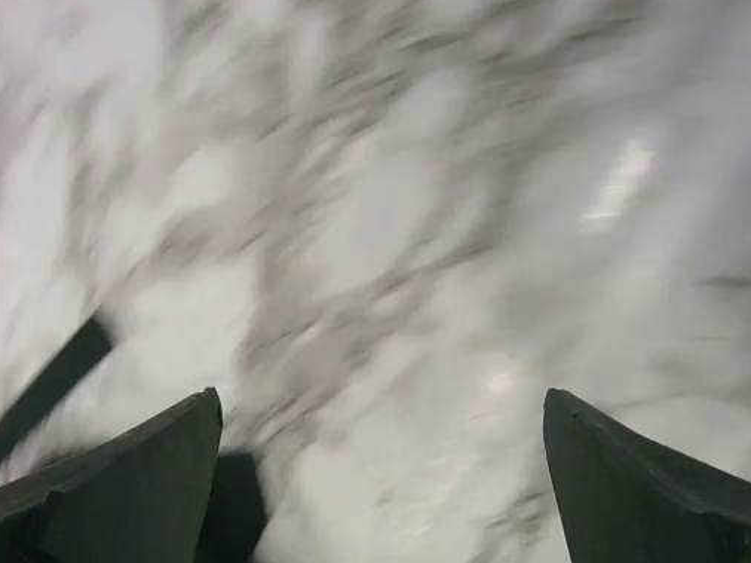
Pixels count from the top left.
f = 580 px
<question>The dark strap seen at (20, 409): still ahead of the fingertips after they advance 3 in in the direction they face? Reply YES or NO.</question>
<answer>YES.</answer>
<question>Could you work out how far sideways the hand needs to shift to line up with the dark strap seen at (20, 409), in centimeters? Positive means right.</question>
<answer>-25.3</answer>
